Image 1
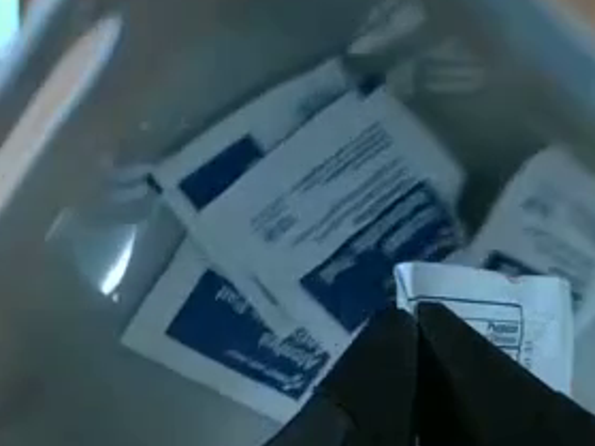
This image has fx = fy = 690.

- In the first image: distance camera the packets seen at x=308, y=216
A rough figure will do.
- 153 mm.
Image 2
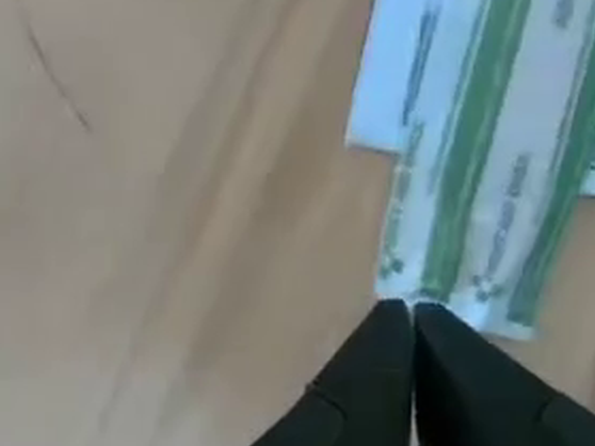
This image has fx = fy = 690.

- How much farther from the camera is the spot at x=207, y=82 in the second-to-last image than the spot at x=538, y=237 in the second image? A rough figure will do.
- 28 mm.
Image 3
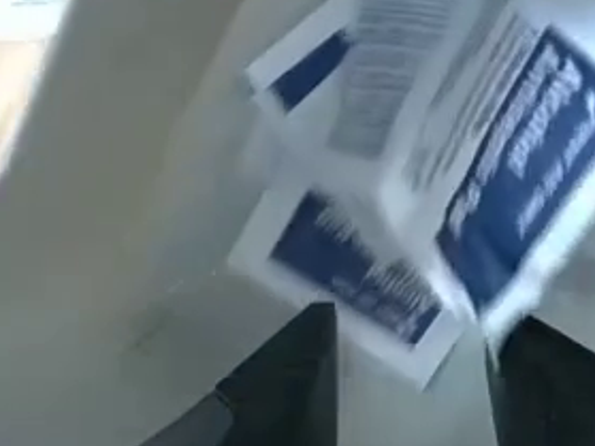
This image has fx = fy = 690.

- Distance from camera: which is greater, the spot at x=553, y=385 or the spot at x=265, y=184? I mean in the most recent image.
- The spot at x=265, y=184.
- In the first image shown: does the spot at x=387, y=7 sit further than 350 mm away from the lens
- Nope.
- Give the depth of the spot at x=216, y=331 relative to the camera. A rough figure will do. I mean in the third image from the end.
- 164 mm.
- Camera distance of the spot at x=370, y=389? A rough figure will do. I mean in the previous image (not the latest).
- 74 mm.
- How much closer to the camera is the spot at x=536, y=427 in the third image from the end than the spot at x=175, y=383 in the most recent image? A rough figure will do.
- 90 mm.
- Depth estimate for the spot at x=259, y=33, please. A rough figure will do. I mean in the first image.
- 148 mm.
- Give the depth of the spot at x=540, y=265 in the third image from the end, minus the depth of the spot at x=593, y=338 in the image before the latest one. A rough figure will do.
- 31 mm.
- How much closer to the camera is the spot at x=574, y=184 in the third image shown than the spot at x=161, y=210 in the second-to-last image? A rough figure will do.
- 35 mm.
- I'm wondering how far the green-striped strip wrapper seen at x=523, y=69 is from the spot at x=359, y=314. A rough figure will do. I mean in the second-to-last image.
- 53 mm.
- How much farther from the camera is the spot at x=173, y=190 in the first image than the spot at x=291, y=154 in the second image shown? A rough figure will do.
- 32 mm.
